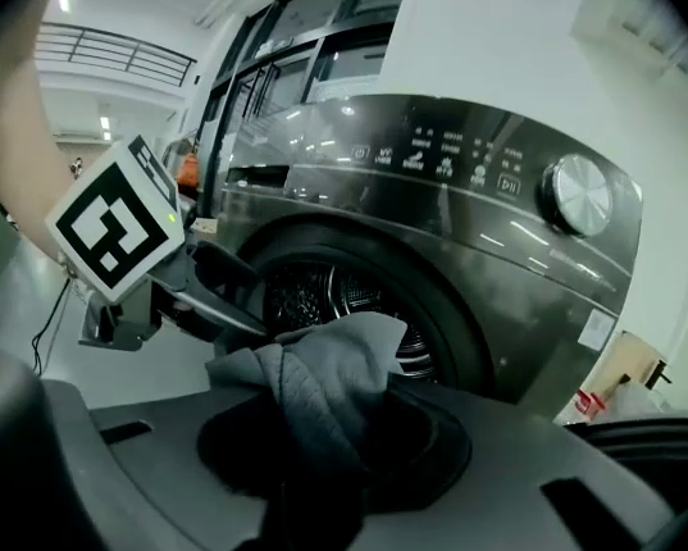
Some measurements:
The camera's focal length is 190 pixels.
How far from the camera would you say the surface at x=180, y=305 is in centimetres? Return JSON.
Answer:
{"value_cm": 12}
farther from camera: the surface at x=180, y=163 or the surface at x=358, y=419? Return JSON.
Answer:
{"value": "surface at x=180, y=163"}
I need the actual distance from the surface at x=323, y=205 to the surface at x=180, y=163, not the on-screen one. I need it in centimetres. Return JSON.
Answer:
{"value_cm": 346}
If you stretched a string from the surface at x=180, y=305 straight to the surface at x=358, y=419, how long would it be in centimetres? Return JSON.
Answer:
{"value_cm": 14}
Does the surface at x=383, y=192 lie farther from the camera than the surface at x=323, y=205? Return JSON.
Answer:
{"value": false}
